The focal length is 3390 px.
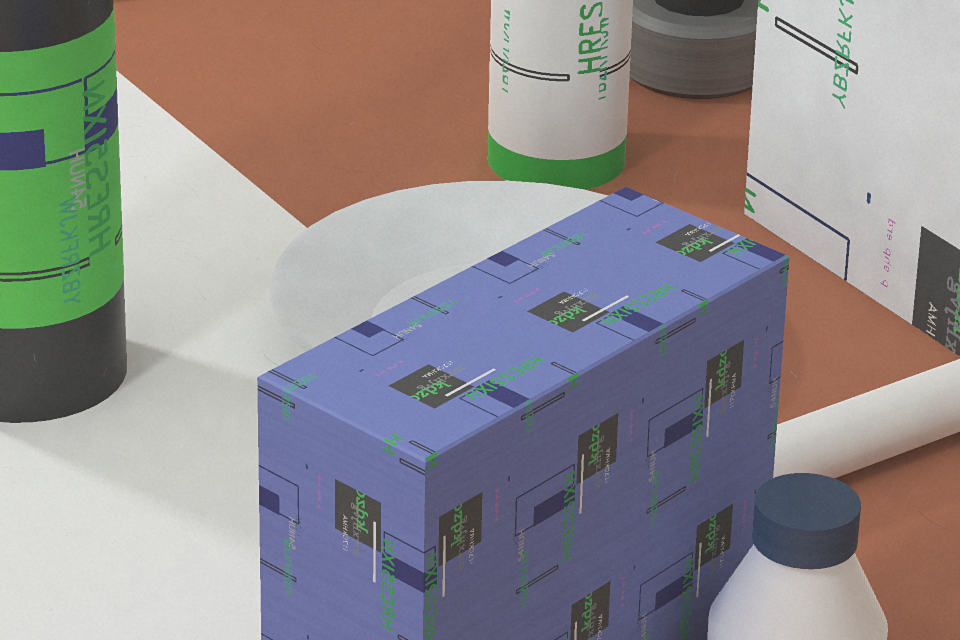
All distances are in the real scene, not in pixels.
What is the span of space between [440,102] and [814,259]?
20.5cm

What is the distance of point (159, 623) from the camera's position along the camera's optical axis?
1135 millimetres

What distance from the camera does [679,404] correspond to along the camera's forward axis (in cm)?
95.8

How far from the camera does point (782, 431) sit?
3.938 ft

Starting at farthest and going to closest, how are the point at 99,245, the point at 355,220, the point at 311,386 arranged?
the point at 355,220 > the point at 99,245 > the point at 311,386

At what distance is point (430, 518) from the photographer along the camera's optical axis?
2.906 ft

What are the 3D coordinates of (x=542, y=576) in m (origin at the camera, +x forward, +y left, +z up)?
(0.936, -0.017, -0.071)

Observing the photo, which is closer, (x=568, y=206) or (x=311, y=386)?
(x=311, y=386)

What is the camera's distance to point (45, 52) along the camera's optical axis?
1173mm

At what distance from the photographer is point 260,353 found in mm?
1290

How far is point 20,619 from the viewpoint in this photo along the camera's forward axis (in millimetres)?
1135

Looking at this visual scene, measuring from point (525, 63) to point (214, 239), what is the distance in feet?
0.479

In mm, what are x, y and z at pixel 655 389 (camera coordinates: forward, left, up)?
(946, -49, -19)

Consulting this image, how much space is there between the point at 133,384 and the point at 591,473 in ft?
1.212

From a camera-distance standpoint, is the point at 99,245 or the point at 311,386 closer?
the point at 311,386

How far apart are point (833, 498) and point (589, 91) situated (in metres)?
0.456

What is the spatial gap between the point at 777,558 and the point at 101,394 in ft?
1.239

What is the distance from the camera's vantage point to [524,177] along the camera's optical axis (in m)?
1.411

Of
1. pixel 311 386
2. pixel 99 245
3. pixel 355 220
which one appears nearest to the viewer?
pixel 311 386

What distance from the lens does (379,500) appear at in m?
0.894

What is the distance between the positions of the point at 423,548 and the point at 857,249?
48.4 cm

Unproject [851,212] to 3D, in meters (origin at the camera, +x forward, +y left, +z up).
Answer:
(1.332, -0.146, 0.042)
